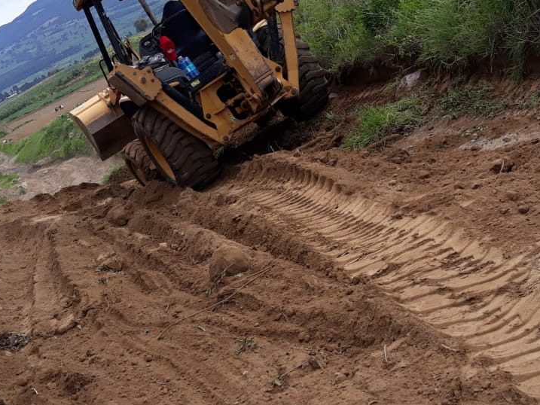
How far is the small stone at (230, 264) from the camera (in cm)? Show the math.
Opposite edges: (208, 264), (251, 264)
Actual span: about 31.7 cm
Apparent span = 251 - 208 = 43 px
Focal length: about 840 px
Depth = focal length * actual span / apparent span = 840 * 31.7 / 43 = 619.3 cm
